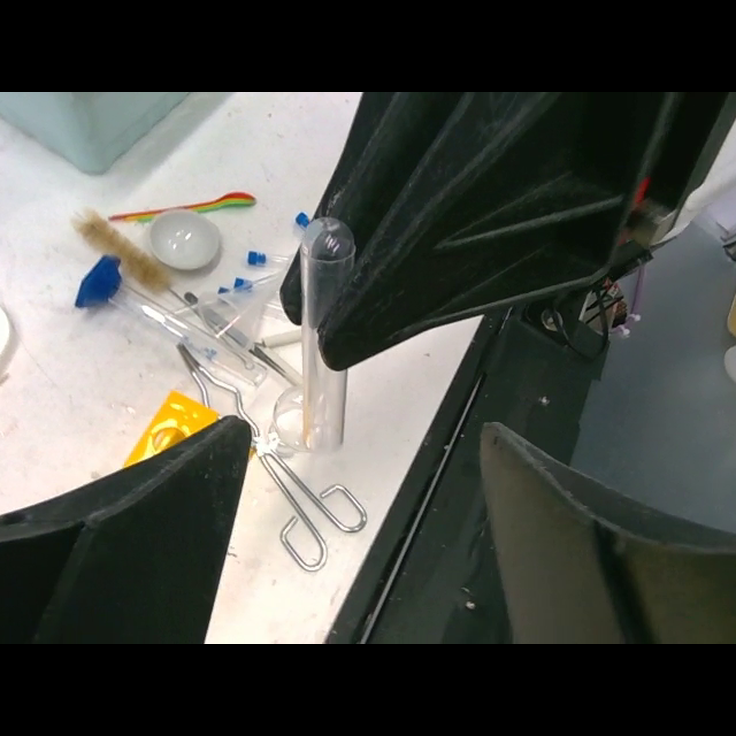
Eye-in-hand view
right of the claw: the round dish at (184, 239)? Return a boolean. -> false
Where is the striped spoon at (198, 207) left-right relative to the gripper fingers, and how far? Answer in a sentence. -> My estimate is 18.5 centimeters left.
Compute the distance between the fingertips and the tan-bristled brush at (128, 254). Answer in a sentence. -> It's 40.2 centimeters.
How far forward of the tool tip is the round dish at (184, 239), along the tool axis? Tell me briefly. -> 32.1 centimeters more.
